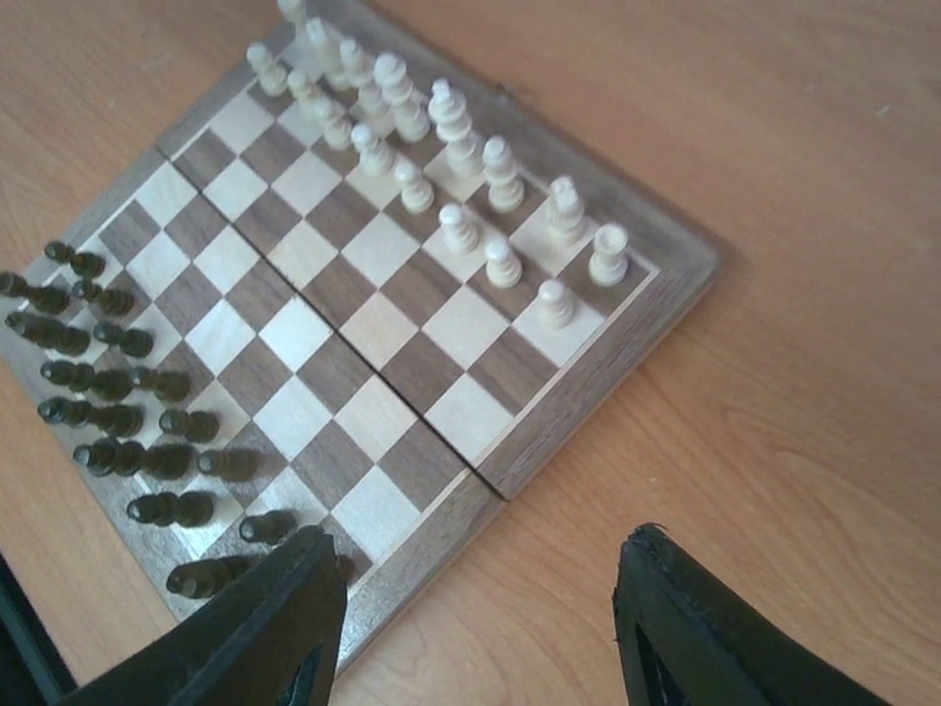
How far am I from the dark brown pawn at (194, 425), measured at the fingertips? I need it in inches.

9 in

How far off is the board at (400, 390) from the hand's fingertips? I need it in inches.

7 in

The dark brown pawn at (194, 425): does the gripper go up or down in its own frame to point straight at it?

down

